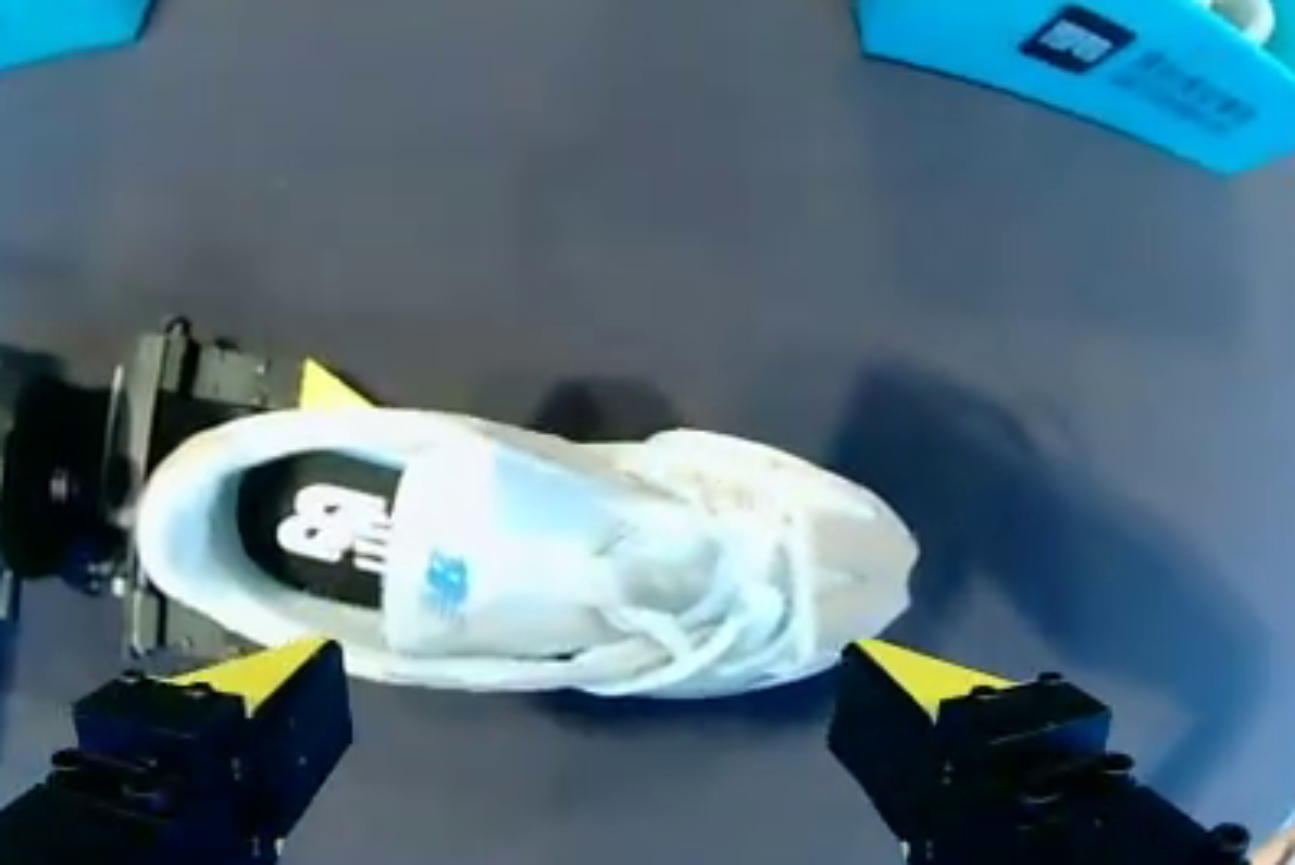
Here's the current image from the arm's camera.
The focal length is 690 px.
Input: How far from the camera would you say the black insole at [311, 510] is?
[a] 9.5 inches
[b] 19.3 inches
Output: a
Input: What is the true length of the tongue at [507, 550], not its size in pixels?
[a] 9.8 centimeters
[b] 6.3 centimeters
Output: a
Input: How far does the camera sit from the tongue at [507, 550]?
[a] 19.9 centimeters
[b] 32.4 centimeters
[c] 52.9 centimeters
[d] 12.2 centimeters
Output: a
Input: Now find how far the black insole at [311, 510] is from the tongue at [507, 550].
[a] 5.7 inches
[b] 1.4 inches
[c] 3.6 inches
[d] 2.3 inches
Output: c
